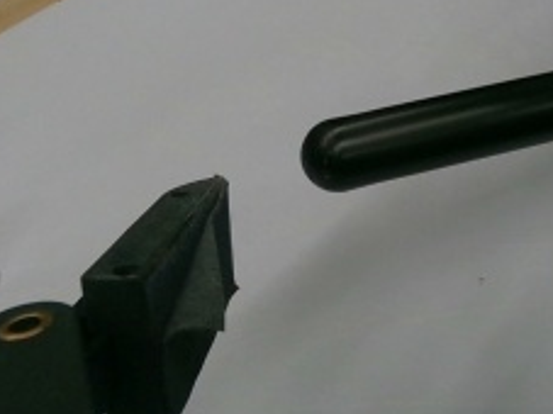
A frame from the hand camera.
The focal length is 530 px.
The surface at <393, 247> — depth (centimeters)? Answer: about 20.0 centimeters
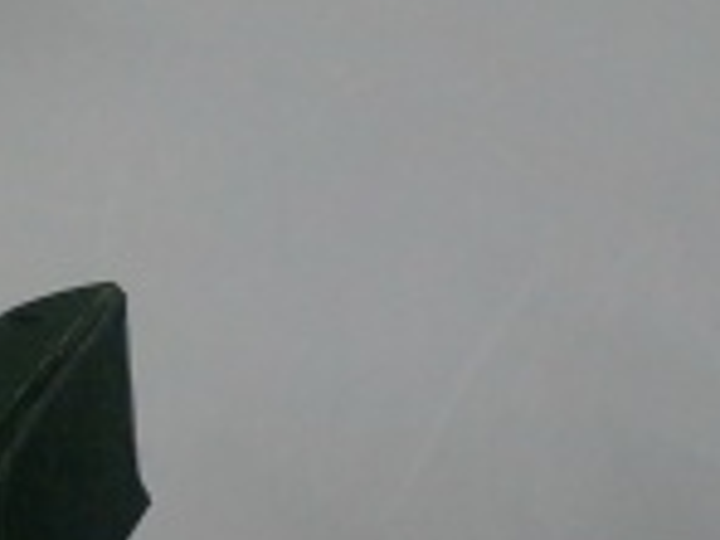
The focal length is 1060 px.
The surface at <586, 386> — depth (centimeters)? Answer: about 19.1 centimeters
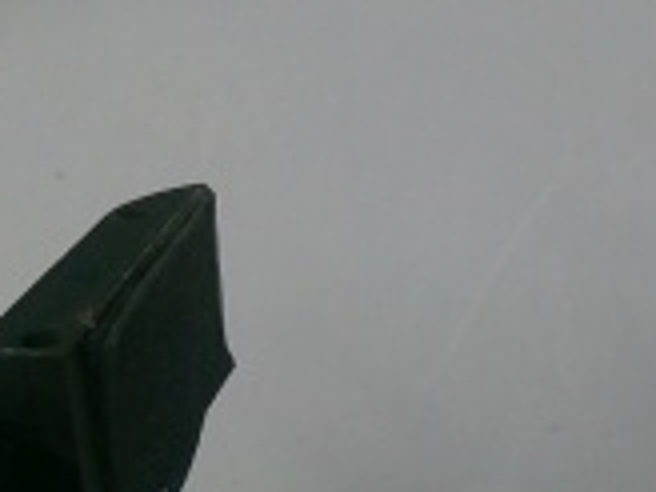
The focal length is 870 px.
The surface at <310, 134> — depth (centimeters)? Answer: about 24.3 centimeters
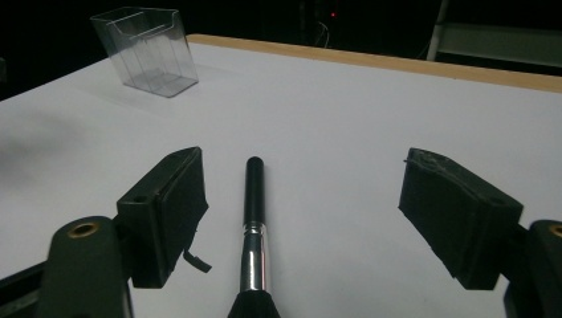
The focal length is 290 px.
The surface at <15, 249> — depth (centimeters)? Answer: about 22.6 centimeters
